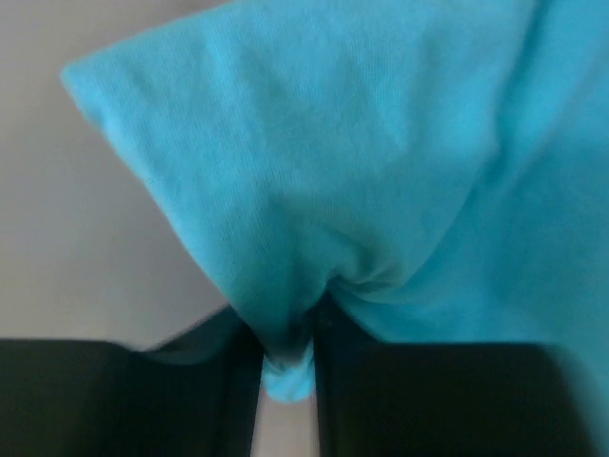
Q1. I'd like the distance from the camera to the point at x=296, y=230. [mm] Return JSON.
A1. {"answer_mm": 112}

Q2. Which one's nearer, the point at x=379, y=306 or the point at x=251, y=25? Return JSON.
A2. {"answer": "point at x=251, y=25"}

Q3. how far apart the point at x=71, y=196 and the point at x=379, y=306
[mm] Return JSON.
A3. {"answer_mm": 135}

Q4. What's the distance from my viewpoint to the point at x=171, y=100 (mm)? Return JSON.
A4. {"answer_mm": 108}

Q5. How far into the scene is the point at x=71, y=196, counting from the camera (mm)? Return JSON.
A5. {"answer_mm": 157}

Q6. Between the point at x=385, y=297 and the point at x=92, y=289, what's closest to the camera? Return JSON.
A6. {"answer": "point at x=385, y=297"}

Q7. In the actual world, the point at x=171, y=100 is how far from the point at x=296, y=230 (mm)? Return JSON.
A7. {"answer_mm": 53}

